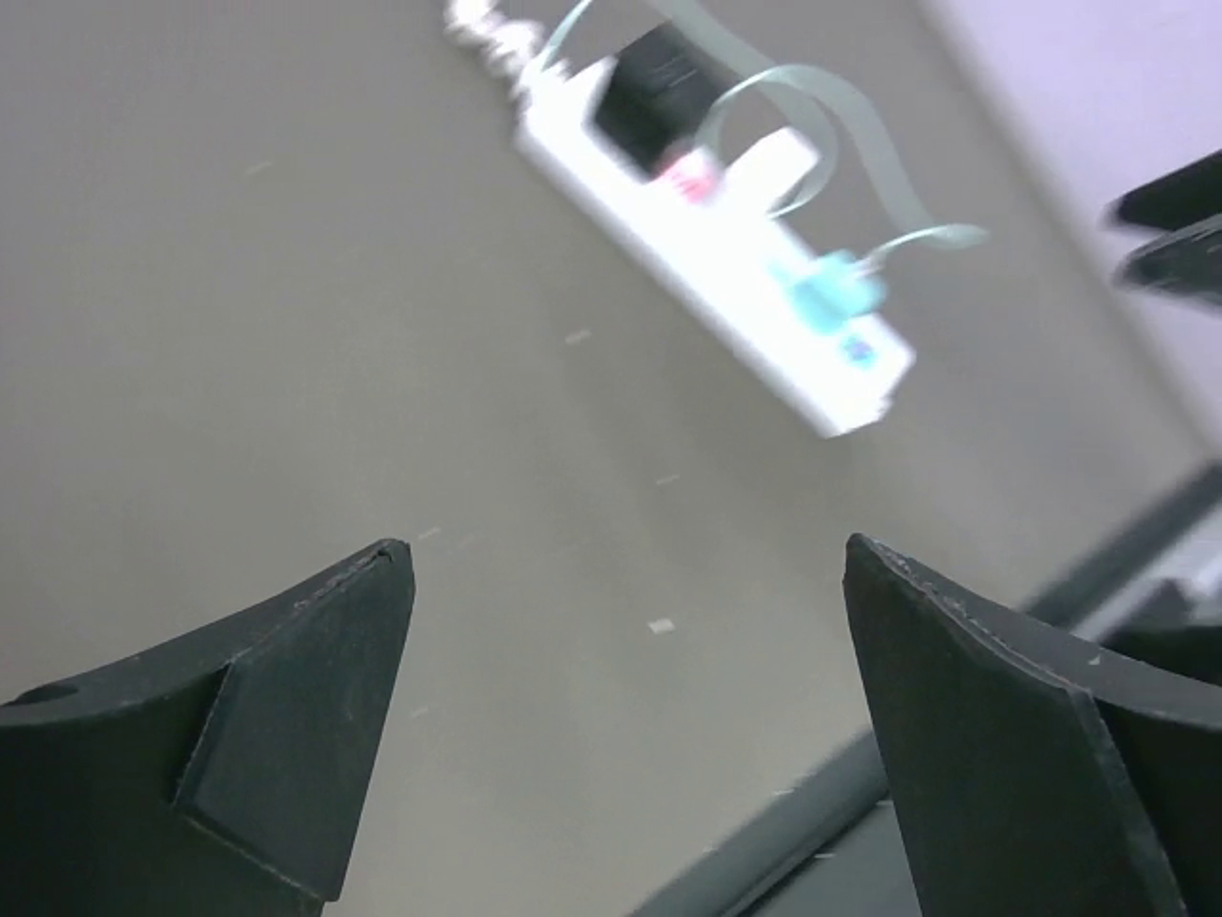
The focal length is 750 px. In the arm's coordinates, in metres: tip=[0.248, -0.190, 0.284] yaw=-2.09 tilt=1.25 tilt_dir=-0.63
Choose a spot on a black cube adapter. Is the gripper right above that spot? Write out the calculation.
Black cube adapter: at (659, 94)
Going straight down, the gripper lands at: (465, 669)
Offset right in the picture ≈ 0.079 m
Offset up in the picture ≈ 0.326 m
Picture right, in the arm's axes = (cos(yaw), sin(yaw)) = (cos(-2.09), sin(-2.09)) = (-0.496, -0.868)
Picture up, in the arm's axes = (-sin(yaw), cos(yaw)) = (0.868, -0.496)
Move = offset right × picture right + offset up × picture up = 0.079 × (-0.496, -0.868) + 0.326 × (0.868, -0.496) = (0.244, -0.230) m
New position = tip + move = (0.248, -0.190) + (0.244, -0.230) = (0.492, -0.420) m
Length of the move = √(0.244² + (-0.230)²) = 0.335 m
Lined up (within 0.02 m)? 0.335 ≥ 0.02, so no
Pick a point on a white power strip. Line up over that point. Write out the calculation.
White power strip: at (711, 256)
Going straight down, the gripper lands at: (465, 669)
Offset right in the picture ≈ 0.138 m
Offset up in the picture ≈ 0.268 m
Picture right, in the arm's axes = (cos(yaw), sin(yaw)) = (cos(-2.09), sin(-2.09)) = (-0.496, -0.868)
Picture up, in the arm's axes = (-sin(yaw), cos(yaw)) = (0.868, -0.496)
Move = offset right × picture right + offset up × picture up = 0.138 × (-0.496, -0.868) + 0.268 × (0.868, -0.496) = (0.164, -0.253) m
New position = tip + move = (0.248, -0.190) + (0.164, -0.253) = (0.412, -0.443) m
Length of the move = √(0.164² + (-0.253)²) = 0.302 m
Lined up to begin with (within 0.02 m)? 0.302 ≥ 0.02, so no
